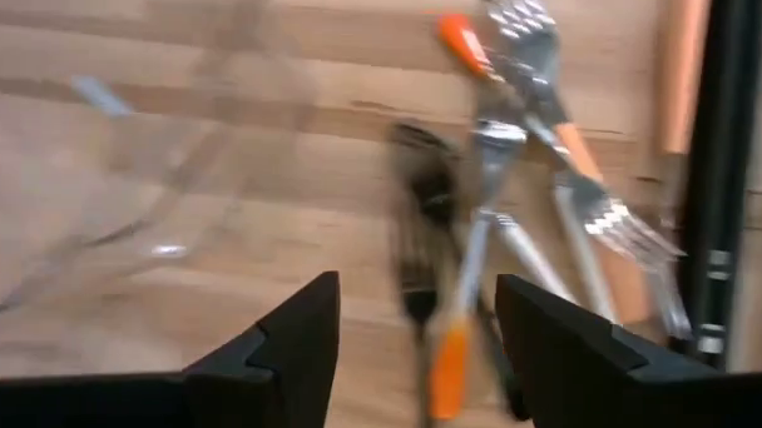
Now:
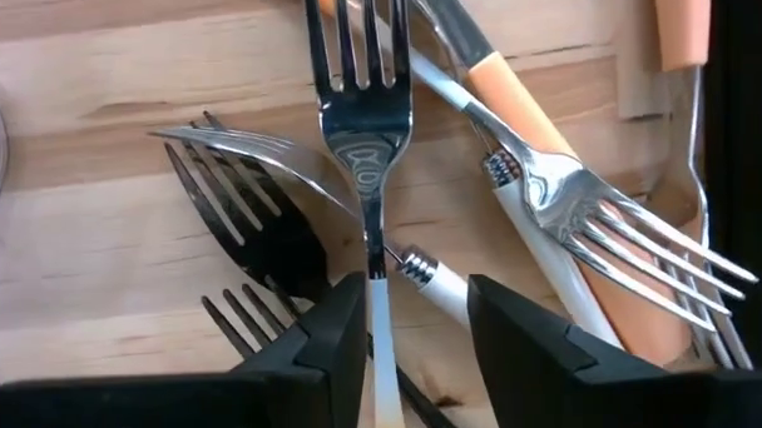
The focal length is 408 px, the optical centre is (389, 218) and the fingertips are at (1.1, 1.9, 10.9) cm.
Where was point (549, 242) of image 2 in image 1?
[579, 225]
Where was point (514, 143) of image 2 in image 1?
[573, 169]
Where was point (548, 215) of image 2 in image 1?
[583, 211]
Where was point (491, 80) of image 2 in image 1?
[568, 136]
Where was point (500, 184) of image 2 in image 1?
[560, 189]
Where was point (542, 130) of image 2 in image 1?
[589, 167]
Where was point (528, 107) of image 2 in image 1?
[584, 154]
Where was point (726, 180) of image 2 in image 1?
[685, 221]
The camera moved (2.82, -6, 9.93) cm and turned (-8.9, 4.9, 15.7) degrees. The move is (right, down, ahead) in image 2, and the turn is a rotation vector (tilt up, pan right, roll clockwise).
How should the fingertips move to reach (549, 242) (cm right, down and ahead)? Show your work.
In image 1: (579, 225)
Lens distortion: small
With the camera's turn undone = (579, 225) rotated by (8.9, -4.9, -15.7) degrees = (528, 116)
Parallax in y = 116 - 242 = -126 px
Pixels from centre = 116 - 218 = -102 px
Depth = (focal length * move down - pixels from centre * move ahead) / parallax = (408 * (-6) - (-102) * 9.93) / (-126) = (-2448 - (-1012.86)) / (-126) = -1435.14 / (-126) = 11.4 cm
Right of the camera = (x - centre x) * depth / focal length = (549 - 389) * 11.4 / 408 = 4.5 cm
Down from the camera = (y - centre y) * depth / focal length = (242 - 218) * 11.4 / 408 = 0.7 cm
From the fingertips = (right, down, depth) - fingertips = (4.5, 0.7, 11.4) - (1.1, 1.9, 10.9) = (3.4, -1.2, 0.5) cm
Between the fingers? maybe
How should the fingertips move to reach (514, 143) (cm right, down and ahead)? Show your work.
In image 1: (573, 169)
Lens distortion: small
With the camera's turn undone = (573, 169) rotated by (8.9, -4.9, -15.7) degrees = (511, 62)
Parallax in y = 62 - 143 = -81 px
Pixels from centre = 62 - 218 = -156 px
Depth = (focal length * move down - pixels from centre * move ahead) / parallax = (408 * (-6) - (-156) * 9.93) / (-81) = (-2448 - (-1549.08)) / (-81) = -898.92 / (-81) = 11.1 cm
Right of the camera = (x - centre x) * depth / focal length = (514 - 389) * 11.1 / 408 = 3.4 cm
Down from the camera = (y - centre y) * depth / focal length = (143 - 218) * 11.1 / 408 = -2.0 cm
From the fingertips = (right, down, depth) - fingertips = (3.4, -2.0, 11.1) - (1.1, 1.9, 10.9) = (2.3, -3.9, 0.2) cm
Between the fingers? no
